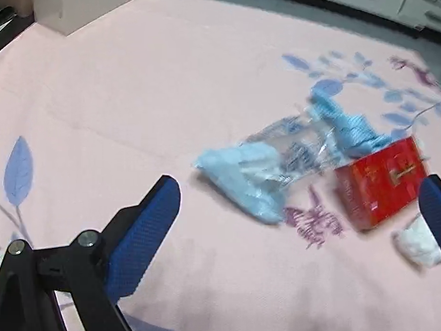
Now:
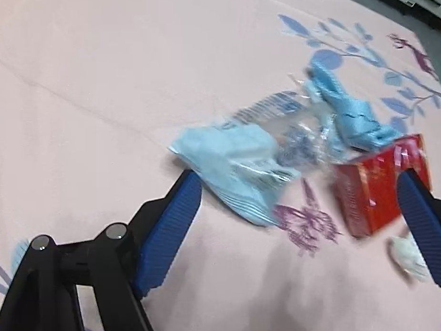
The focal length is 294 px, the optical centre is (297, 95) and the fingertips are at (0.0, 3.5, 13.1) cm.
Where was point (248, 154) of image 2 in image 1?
[256, 163]
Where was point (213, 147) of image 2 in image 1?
[227, 159]
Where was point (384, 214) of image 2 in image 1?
[383, 209]
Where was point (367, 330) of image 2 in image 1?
[377, 315]
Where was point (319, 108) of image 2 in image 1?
[318, 125]
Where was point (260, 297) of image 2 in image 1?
[271, 286]
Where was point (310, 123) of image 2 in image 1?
[310, 138]
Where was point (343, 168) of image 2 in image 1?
[340, 170]
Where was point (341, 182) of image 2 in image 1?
[342, 184]
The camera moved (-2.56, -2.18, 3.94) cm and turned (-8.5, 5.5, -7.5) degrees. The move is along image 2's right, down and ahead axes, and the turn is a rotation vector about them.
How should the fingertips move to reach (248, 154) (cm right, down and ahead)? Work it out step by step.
Match in image 1: (256, 163)
Lens distortion: small
Corrected for the turn = (256, 163) rotated by (8.5, -5.5, 7.5) degrees = (222, 111)
Parallax in y = 111 - 154 = -43 px
Pixels from centre = 111 - 95 = 16 px
Depth = (focal length · move down - pixels from centre · move ahead) / parallax = (294 · (-2.18) - 16 · 3.94) / (-43) = (-640.92 - 63.04) / (-43) = -703.96 / (-43) = 16.4 cm
Right of the camera = (x - centre x) · depth / focal length = (248 - 297) · 16.4 / 294 = -2.7 cm
Down from the camera = (y - centre y) · depth / focal length = (154 - 95) · 16.4 / 294 = 3.3 cm
From the fingertips = (right, down, depth) - fingertips = (-2.7, 3.3, 16.4) - (0.0, 3.5, 13.1) = (-2.7, -0.2, 3.3) cm
Between the fingers? no
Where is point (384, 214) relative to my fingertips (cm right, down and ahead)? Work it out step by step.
Match in image 1: (383, 209)
Lens distortion: significant, but it mostly cancels in the depth
Corrected for the turn = (383, 209) rotated by (8.5, -5.5, 7.5) degrees = (338, 167)
Parallax in y = 167 - 214 = -47 px
Pixels from centre = 167 - 95 = 72 px
Depth = (focal length · move down - pixels from centre · move ahead) / parallax = (294 · (-2.18) - 72 · 3.94) / (-47) = (-640.92 - 283.68) / (-47) = -924.6 / (-47) = 19.7 cm
Right of the camera ≈ 6.4 cm
Down from the camera ≈ 8.8 cm
From the fingertips = (right, down, depth) - fingertips = (6.4, 8.8, 19.7) - (0.0, 3.5, 13.1) = (6.4, 5.3, 6.6) cm
Between the fingers? no
